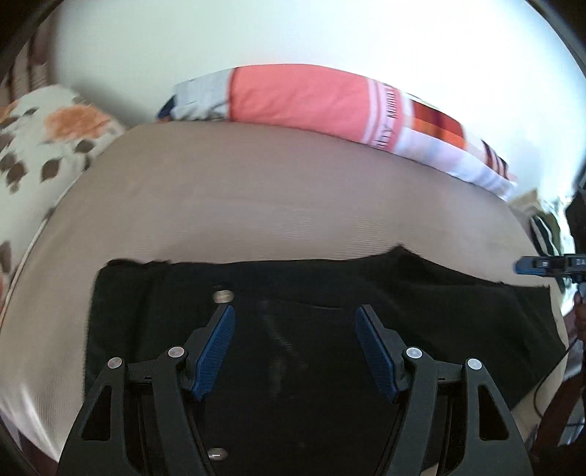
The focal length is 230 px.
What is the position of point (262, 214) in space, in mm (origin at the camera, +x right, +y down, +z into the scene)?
(-36, -40, 262)

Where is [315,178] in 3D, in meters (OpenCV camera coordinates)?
(0.033, -0.105, 0.329)

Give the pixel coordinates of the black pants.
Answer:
[293, 293]

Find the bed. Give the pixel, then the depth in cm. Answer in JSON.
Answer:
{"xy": [275, 190], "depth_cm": 29.4}

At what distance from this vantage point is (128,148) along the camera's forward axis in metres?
0.32

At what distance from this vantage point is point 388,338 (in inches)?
3.28

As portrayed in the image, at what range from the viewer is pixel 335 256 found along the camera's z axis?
24.0 cm

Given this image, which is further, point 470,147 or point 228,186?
point 470,147

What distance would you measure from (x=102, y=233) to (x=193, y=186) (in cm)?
14.0

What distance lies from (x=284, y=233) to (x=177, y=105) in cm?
43.5

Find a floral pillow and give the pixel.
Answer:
(48, 139)

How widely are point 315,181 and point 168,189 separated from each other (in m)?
0.21

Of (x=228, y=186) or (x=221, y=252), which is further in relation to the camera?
(x=228, y=186)

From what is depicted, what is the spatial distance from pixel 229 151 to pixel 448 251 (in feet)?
1.27

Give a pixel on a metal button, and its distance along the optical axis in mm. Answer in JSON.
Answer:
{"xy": [223, 296], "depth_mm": 152}

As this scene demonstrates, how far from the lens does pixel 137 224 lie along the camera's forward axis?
0.22 m

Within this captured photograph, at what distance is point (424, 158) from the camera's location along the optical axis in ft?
1.48

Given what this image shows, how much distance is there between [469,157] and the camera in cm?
41.5

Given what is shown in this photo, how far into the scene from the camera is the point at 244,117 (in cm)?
41.7

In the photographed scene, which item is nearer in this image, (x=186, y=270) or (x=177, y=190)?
(x=186, y=270)

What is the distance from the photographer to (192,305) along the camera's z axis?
14.0 cm
